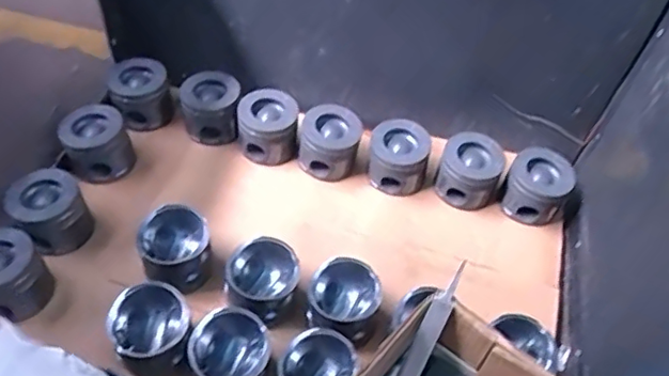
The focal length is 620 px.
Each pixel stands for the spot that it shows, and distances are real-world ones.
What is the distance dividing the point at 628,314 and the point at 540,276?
0.376 feet

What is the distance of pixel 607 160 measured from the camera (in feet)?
2.876

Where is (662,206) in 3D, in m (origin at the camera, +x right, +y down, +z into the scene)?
(0.431, 0.025, 0.814)

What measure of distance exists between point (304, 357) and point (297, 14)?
1.571 ft

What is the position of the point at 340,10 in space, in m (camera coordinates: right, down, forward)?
(0.008, -0.245, 0.852)

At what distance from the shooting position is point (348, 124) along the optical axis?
0.873 metres

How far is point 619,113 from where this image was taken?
0.830m

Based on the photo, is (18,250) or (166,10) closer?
(18,250)

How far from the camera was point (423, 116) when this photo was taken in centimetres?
102.7

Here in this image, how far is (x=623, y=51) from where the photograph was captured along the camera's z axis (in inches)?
31.21

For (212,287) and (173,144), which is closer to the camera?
(212,287)

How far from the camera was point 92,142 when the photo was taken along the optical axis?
0.832 metres

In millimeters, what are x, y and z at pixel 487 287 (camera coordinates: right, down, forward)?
(204, 133, 822)

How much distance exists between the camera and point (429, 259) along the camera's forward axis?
82.6cm

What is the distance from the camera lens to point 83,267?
0.761 m

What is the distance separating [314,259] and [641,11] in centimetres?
51.4

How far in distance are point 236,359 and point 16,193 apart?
33.6cm

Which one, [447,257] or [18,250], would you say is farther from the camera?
[447,257]

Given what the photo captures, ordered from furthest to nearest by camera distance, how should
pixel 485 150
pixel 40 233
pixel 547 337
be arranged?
pixel 485 150 → pixel 40 233 → pixel 547 337

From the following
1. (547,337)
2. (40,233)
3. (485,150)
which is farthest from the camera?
(485,150)

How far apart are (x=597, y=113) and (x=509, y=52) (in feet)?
0.500

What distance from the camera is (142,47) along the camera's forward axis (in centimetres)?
91.2

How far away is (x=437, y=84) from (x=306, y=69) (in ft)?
0.678
